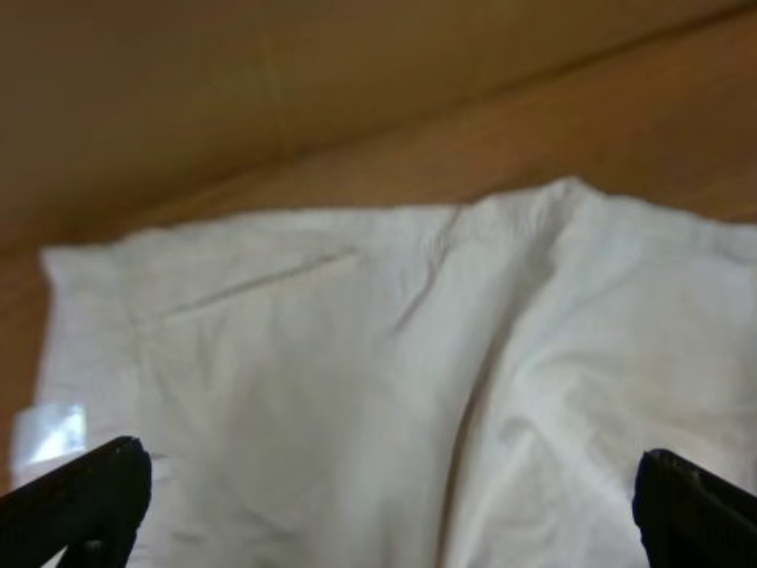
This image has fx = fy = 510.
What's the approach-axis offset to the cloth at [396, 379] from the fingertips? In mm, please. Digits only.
214

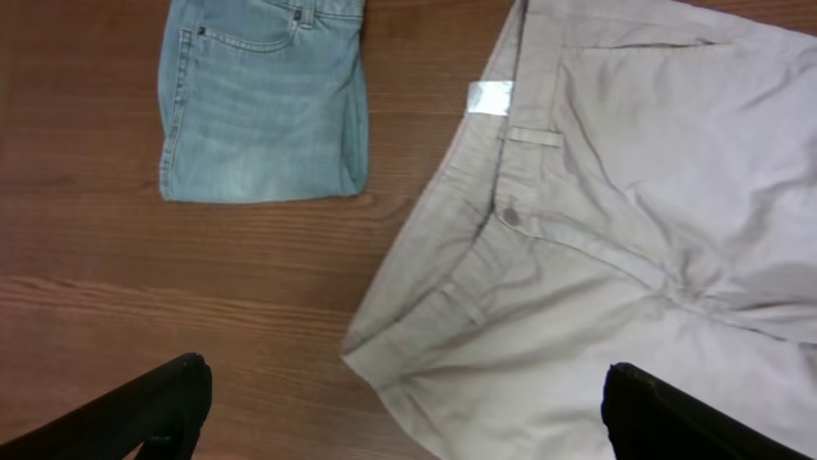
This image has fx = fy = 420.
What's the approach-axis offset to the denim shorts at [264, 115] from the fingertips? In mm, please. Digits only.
372

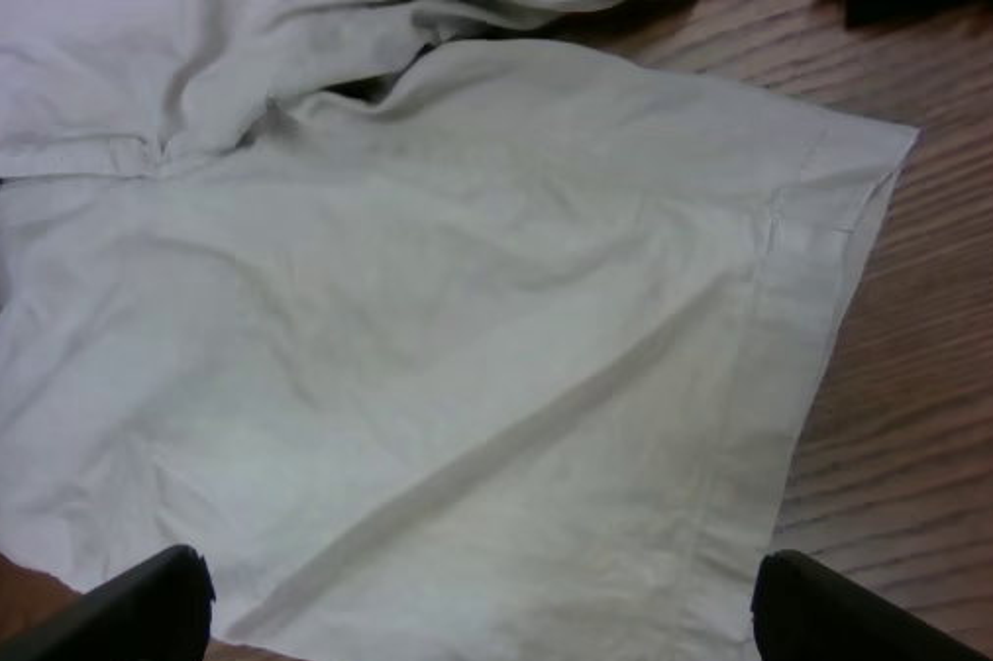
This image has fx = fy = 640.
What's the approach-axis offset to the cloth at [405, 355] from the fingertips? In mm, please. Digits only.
195

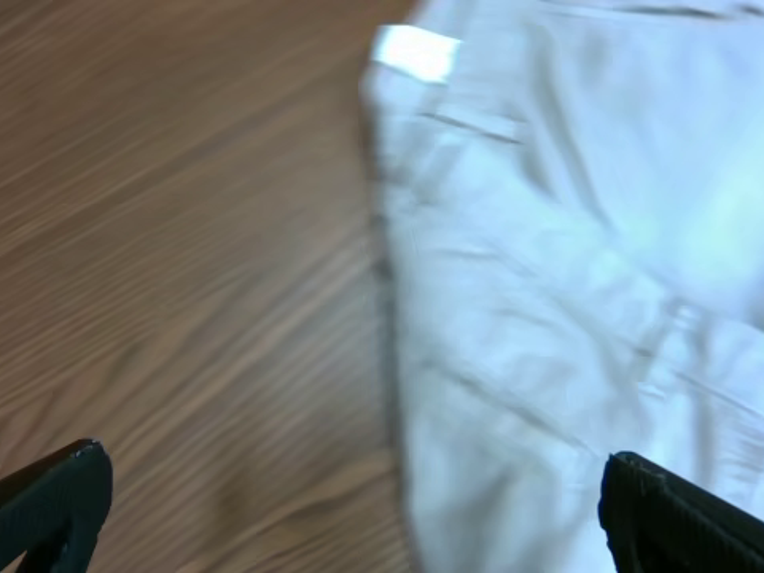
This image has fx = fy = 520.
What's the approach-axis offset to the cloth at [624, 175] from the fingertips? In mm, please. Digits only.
237

